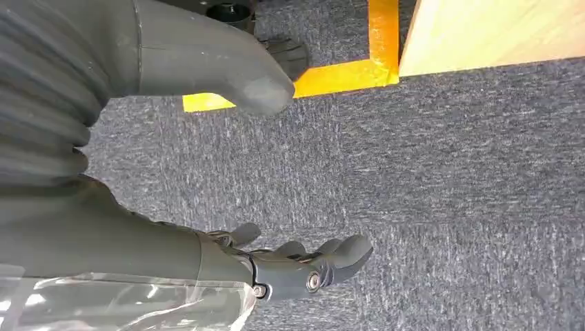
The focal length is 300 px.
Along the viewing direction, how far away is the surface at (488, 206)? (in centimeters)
60.2 cm
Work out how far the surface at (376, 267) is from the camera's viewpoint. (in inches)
26.6 in
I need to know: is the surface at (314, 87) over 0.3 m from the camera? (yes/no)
Yes
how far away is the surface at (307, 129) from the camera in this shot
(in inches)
27.0 in
